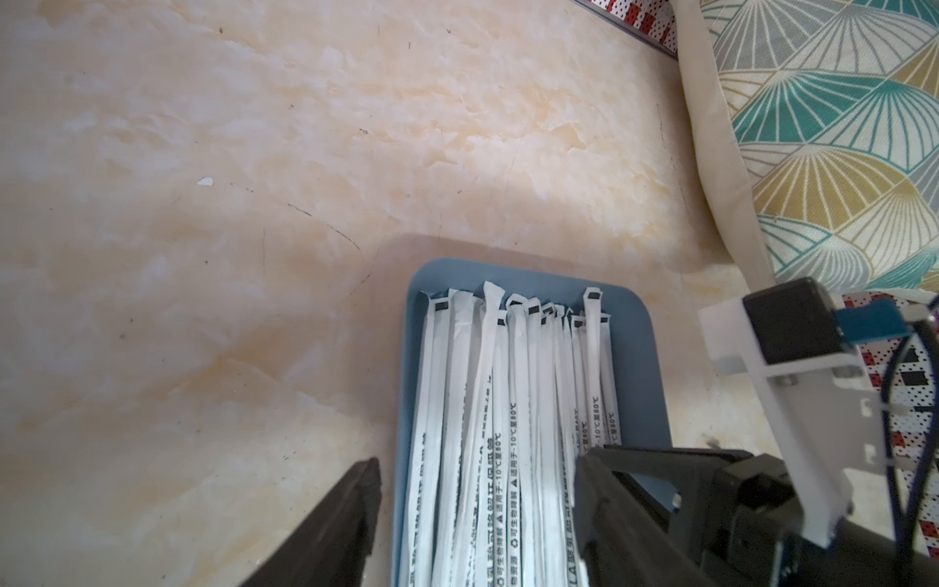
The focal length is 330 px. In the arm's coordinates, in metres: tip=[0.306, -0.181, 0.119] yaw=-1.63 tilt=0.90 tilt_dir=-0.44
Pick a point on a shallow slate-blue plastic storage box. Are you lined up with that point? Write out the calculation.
Shallow slate-blue plastic storage box: at (643, 418)
Going straight down, the gripper lands at: (395, 449)
Error right in the image: about 0.173 m
Error up in the image: about 0.014 m
Image right, in the arm's axes = (cos(yaw), sin(yaw)) = (cos(-1.63), sin(-1.63)) = (-0.059, -0.998)
Image up, in the arm's axes = (-sin(yaw), cos(yaw)) = (0.998, -0.059)
Move = error right * image right + error up * image up = 0.173 * (-0.059, -0.998) + 0.014 * (0.998, -0.059) = (0.004, -0.173) m
Goal = tip + move = (0.306, -0.181) + (0.004, -0.173) = (0.310, -0.354) m
Distance to move = sqrt(0.004^2 + (-0.173)^2) = 0.173 m
Lined up (within 0.02 m)? 0.173 >= 0.02, so no
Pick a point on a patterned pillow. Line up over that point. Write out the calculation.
Patterned pillow: at (826, 68)
Going straight down, the gripper lands at: (395, 449)
Error right in the image: about 0.317 m
Error up in the image: about 0.278 m
Image right, in the arm's axes = (cos(yaw), sin(yaw)) = (cos(-1.63), sin(-1.63)) = (-0.059, -0.998)
Image up, in the arm's axes = (-sin(yaw), cos(yaw)) = (0.998, -0.059)
Move = error right * image right + error up * image up = 0.317 * (-0.059, -0.998) + 0.278 * (0.998, -0.059) = (0.259, -0.333) m
Goal = tip + move = (0.306, -0.181) + (0.259, -0.333) = (0.565, -0.514) m
Distance to move = sqrt(0.259^2 + (-0.333)^2) = 0.422 m
Already lined up (within 0.02 m)? 0.422 >= 0.02, so no
